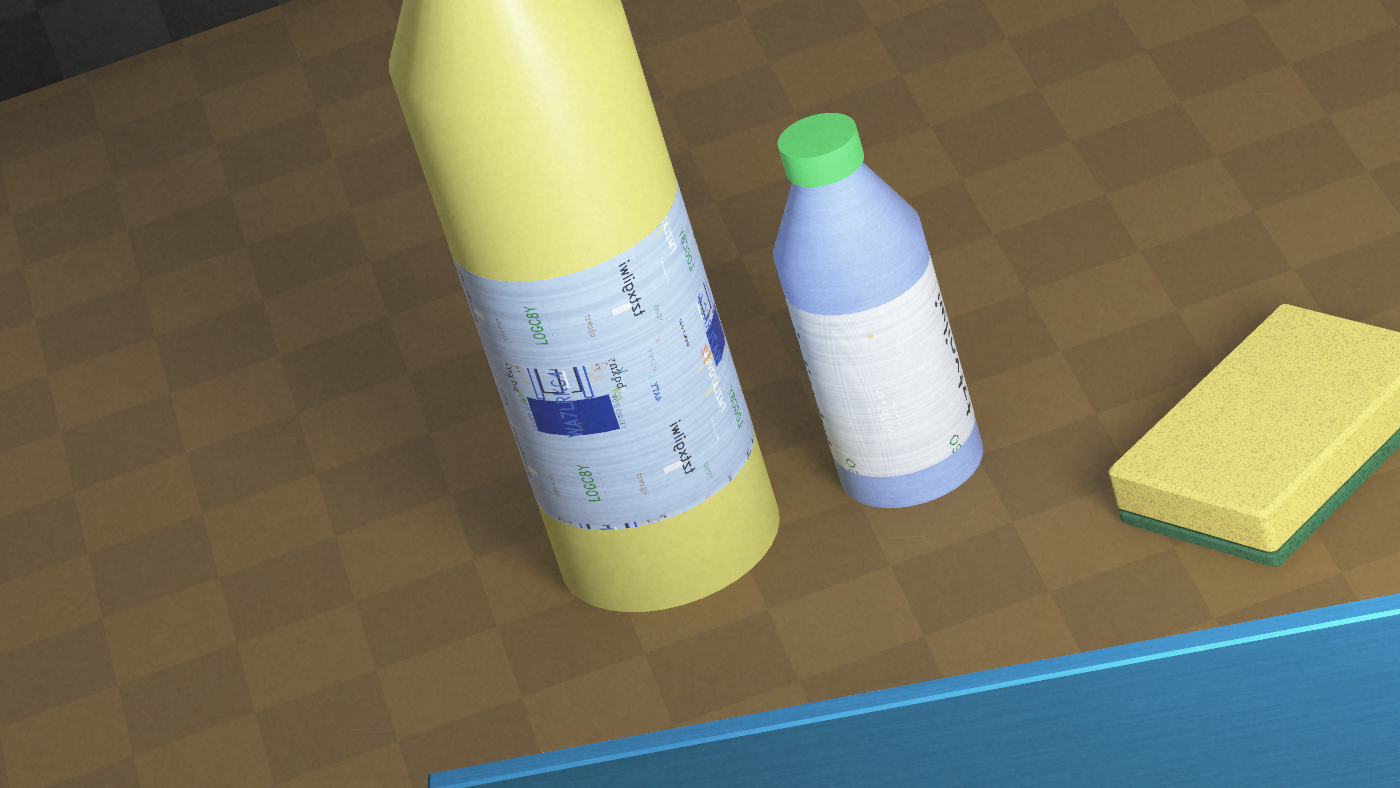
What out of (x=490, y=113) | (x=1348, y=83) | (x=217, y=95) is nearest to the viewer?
(x=490, y=113)

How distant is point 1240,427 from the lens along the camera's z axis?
6.015 ft

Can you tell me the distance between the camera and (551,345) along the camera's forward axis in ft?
5.95

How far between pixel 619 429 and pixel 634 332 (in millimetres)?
41

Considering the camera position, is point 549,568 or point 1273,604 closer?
point 1273,604

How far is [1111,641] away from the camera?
179.1 centimetres

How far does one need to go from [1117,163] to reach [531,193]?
36.5cm

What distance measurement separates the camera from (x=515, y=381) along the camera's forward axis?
183.4cm

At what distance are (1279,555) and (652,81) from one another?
1.680 feet

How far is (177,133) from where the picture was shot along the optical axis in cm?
228.3

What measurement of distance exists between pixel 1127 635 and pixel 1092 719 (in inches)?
14.41

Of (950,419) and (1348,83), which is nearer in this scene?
(950,419)

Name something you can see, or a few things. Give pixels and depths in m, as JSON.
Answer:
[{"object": "bottle", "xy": [871, 323], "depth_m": 1.845}]

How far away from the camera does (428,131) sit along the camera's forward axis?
1775mm

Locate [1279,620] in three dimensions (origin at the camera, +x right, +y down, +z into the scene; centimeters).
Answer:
(16.5, 6.5, 140.7)

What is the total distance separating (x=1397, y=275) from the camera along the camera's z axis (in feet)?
6.34

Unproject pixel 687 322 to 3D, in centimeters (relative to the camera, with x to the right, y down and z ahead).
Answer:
(-0.5, -2.6, 182.8)

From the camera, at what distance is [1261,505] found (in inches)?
70.50
